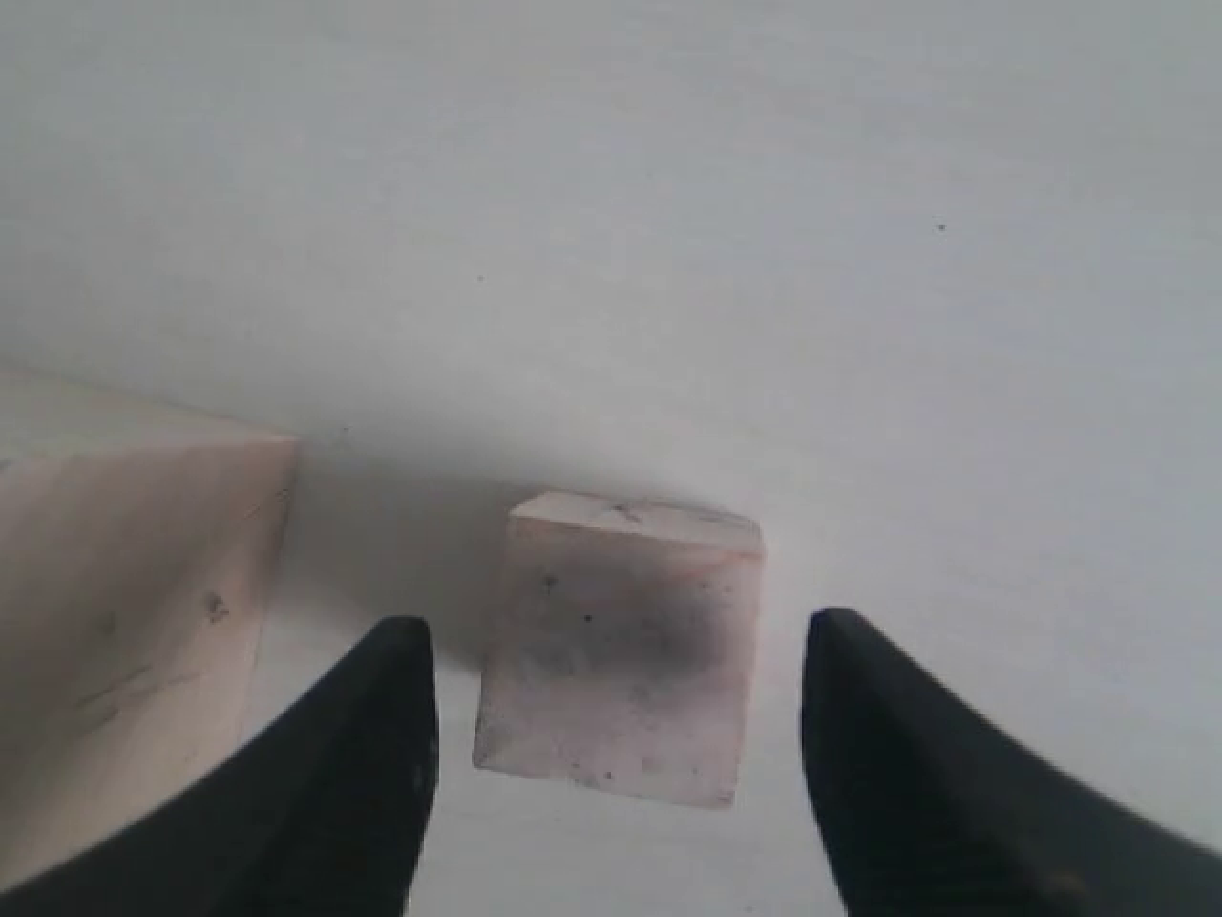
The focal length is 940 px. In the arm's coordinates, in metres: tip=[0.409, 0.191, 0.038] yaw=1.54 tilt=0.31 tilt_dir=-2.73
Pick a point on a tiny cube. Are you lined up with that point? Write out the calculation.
Tiny cube: at (615, 660)
Going straight down, the gripper lands at: (635, 636)
Offset right in the picture: about -0.003 m
Offset up in the picture: about -0.004 m
Picture right, in the arm's axes = (cos(yaw), sin(yaw)) = (cos(1.54), sin(1.54)) = (0.031, 1.000)
Picture up, in the arm's axes = (-sin(yaw), cos(yaw)) = (-1.000, 0.031)
Move = offset right * picture right + offset up * picture up = -0.003 * (0.031, 1.000) + (-0.004) * (-1.000, 0.031) = (0.004, -0.003) m
New position = tip + move = (0.409, 0.191) + (0.004, -0.003) = (0.413, 0.188) m
Distance to move = sqrt(0.004^2 + (-0.003)^2) = 0.005 m
Lined up (within 0.02 m)? 0.005 < 0.02, so yes
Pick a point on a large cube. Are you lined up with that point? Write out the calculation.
Large cube: at (115, 612)
Going straight down, the gripper lands at: (635, 636)
Offset right in the picture: about -0.080 m
Offset up in the picture: about 0.001 m
Picture right, in the arm's axes = (cos(yaw), sin(yaw)) = (cos(1.54), sin(1.54)) = (0.031, 1.000)
Picture up, in the arm's axes = (-sin(yaw), cos(yaw)) = (-1.000, 0.031)
Move = offset right * picture right + offset up * picture up = -0.080 * (0.031, 1.000) + 0.001 * (-1.000, 0.031) = (-0.003, -0.080) m
New position = tip + move = (0.409, 0.191) + (-0.003, -0.080) = (0.406, 0.111) m
Distance to move = sqrt((-0.003)^2 + (-0.080)^2) = 0.080 m
Lined up (within 0.02 m)? 0.080 >= 0.02, so no
